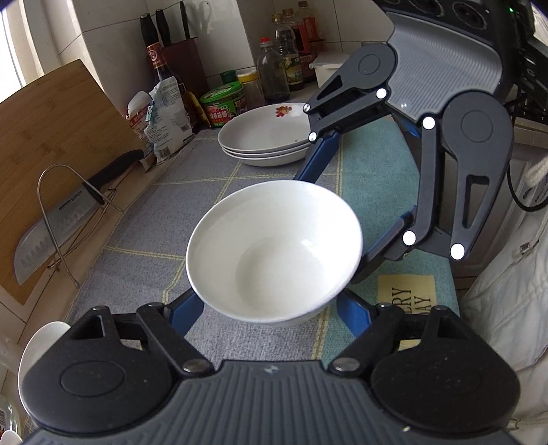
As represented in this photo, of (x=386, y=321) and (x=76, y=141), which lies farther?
(x=76, y=141)

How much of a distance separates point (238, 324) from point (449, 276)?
0.194 meters

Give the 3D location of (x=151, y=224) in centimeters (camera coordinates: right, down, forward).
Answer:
(-17.2, -0.9, 33.9)

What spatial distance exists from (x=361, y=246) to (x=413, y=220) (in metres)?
0.031

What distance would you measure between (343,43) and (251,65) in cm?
50.3

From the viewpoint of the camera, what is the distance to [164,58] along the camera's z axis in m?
0.431

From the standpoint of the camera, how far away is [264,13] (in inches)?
20.76

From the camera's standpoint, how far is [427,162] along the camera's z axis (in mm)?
106

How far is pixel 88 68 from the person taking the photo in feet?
1.176

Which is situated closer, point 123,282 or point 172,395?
point 172,395

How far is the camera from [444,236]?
9.9 centimetres

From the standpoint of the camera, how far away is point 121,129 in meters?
0.383

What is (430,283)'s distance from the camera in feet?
0.618

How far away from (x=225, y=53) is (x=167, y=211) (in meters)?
0.470

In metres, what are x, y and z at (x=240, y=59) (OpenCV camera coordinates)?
(-0.080, -0.438, 0.547)

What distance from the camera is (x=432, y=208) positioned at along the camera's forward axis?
102mm

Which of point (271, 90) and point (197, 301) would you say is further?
point (271, 90)

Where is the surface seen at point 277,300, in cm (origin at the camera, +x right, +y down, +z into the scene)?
(0.4, 4.7, 16.6)

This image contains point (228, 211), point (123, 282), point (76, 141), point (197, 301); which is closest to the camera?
point (197, 301)

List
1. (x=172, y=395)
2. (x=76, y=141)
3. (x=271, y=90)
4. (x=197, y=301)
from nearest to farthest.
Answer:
(x=172, y=395) < (x=197, y=301) < (x=76, y=141) < (x=271, y=90)

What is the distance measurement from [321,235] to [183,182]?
0.294 metres

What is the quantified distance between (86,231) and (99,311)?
0.367m

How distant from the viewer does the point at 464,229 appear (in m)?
0.088
